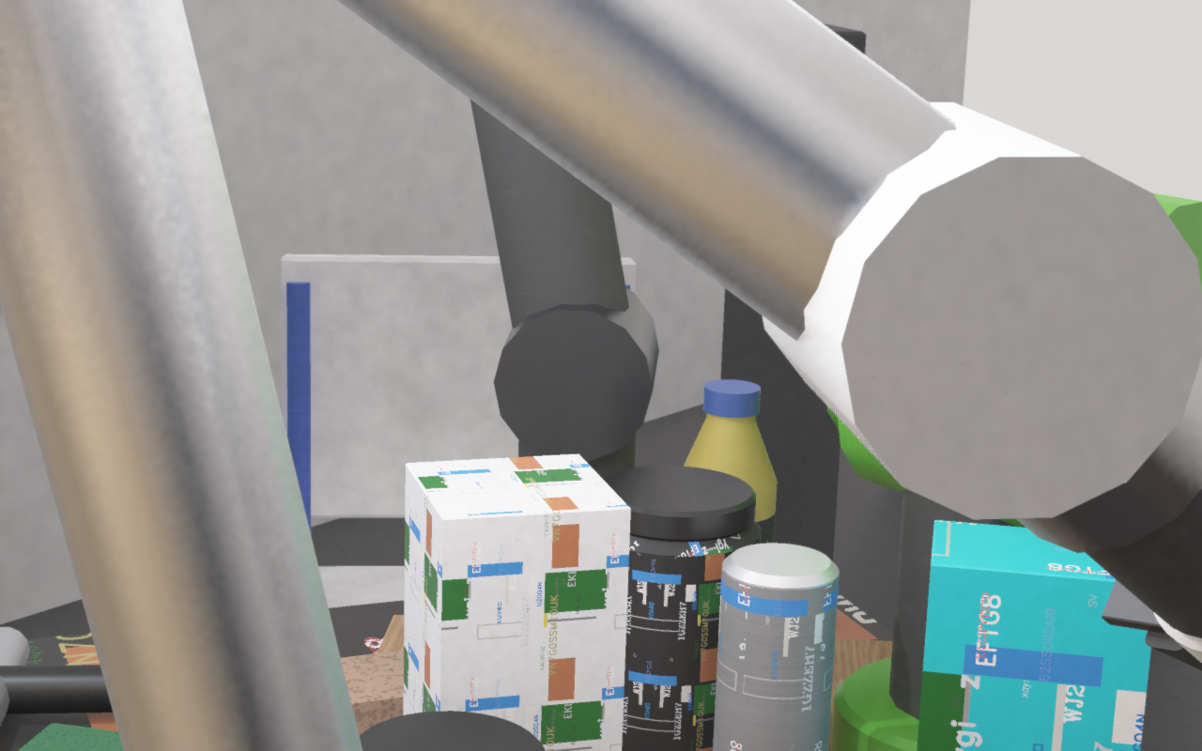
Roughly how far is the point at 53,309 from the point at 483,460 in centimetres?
34.9

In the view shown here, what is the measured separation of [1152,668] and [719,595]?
2747 mm

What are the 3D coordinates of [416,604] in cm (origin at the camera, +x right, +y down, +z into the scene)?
(-7.3, 9.1, 83.1)

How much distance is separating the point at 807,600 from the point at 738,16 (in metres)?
0.499

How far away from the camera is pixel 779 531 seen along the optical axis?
316.5cm

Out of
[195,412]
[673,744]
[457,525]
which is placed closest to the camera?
[195,412]

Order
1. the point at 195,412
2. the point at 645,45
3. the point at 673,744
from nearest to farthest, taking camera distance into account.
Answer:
the point at 645,45, the point at 195,412, the point at 673,744

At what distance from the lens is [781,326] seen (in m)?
0.493

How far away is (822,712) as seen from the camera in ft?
3.120

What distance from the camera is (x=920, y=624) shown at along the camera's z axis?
40.00 inches

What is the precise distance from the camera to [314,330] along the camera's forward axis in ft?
8.148

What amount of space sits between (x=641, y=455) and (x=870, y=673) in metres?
3.600

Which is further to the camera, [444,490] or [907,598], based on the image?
[907,598]

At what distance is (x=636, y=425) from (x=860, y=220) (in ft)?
2.130

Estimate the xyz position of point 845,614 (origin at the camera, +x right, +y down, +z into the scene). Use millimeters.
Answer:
(148, 145, 1268)

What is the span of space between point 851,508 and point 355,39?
4.587 ft

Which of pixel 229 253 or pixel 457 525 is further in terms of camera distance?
pixel 457 525

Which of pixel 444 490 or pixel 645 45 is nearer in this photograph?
pixel 645 45

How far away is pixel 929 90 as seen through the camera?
5.702 metres

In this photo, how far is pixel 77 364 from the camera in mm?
516

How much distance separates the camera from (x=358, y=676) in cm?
99.6

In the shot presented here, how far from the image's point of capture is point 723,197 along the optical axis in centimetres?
46.8

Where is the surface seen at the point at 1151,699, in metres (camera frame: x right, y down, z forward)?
(0.901, 0.531, 3.426)
